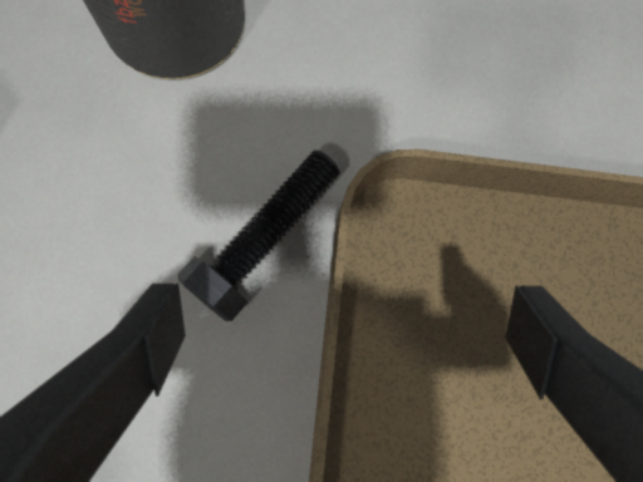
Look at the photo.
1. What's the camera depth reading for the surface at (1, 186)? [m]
0.211 m
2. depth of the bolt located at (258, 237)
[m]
0.193 m
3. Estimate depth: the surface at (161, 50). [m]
0.202 m
